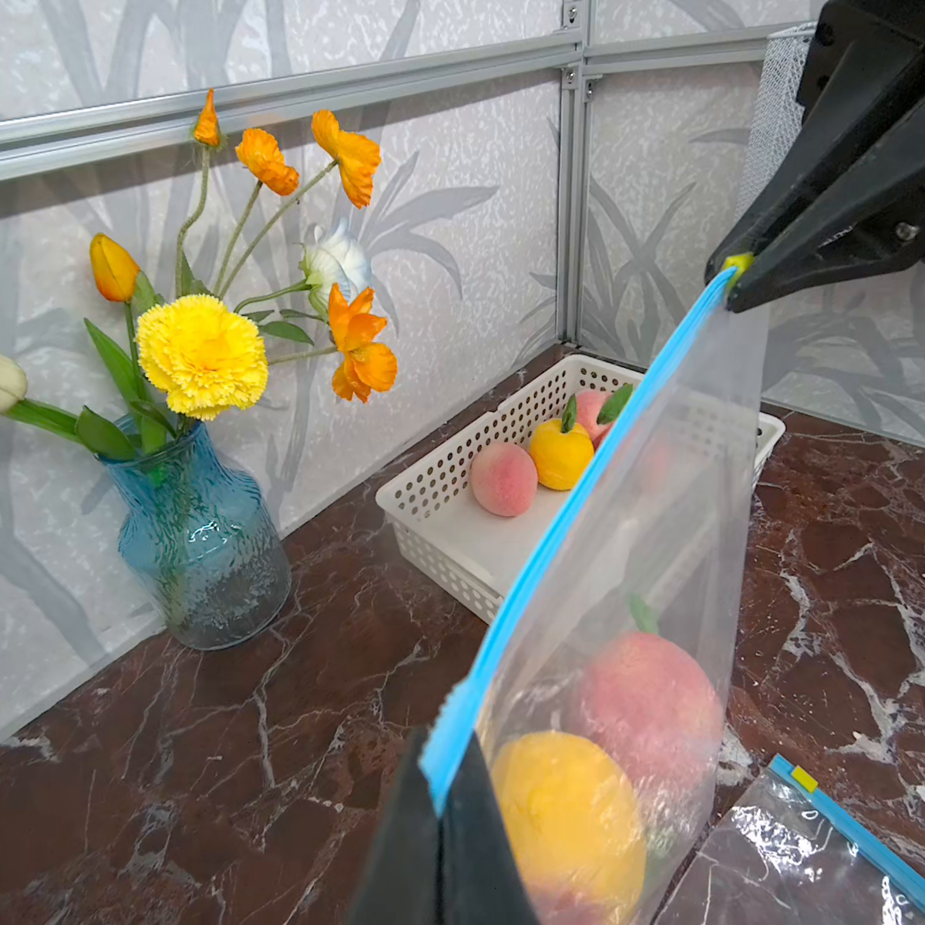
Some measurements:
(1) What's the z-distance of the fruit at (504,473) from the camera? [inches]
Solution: 21.3in.
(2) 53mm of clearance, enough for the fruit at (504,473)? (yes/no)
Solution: No.
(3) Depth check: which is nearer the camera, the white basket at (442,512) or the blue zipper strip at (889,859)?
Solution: The blue zipper strip.
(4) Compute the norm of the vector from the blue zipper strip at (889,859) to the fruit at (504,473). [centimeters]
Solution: 37.5cm.
